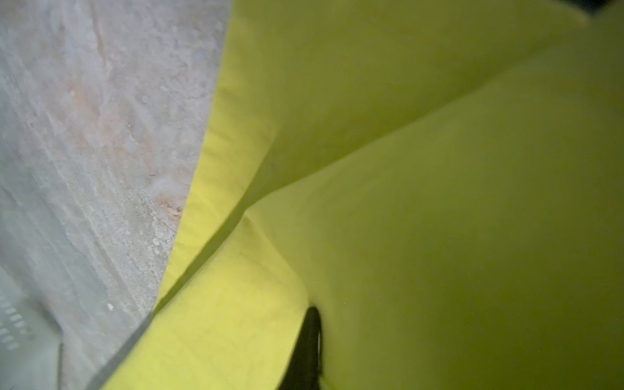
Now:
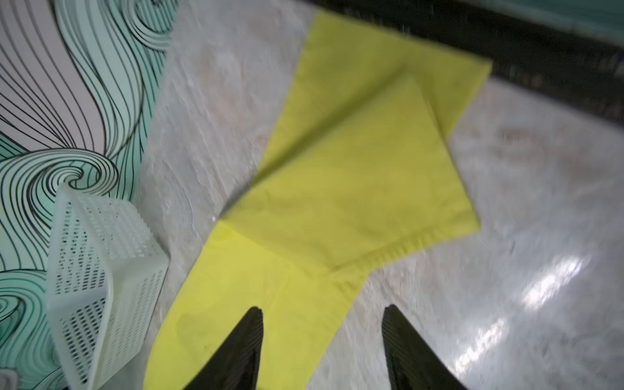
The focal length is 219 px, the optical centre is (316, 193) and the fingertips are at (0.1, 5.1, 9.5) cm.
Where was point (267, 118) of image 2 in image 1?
[173, 163]
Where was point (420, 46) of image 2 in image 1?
out of view
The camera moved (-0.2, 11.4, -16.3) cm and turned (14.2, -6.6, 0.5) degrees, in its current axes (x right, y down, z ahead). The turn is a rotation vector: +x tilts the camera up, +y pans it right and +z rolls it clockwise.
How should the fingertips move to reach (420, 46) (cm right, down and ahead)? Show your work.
Same point in image 1: out of view, so can't triangulate
Depth ≈ 21.4 cm
Right of the camera ≈ 10.1 cm
Down from the camera ≈ -13.3 cm
From the fingertips = (right, down, depth) - fingertips = (10.1, -13.3, 21.4) - (0.1, 5.1, 9.5) = (10.0, -18.4, 11.9) cm
Between the fingers? no
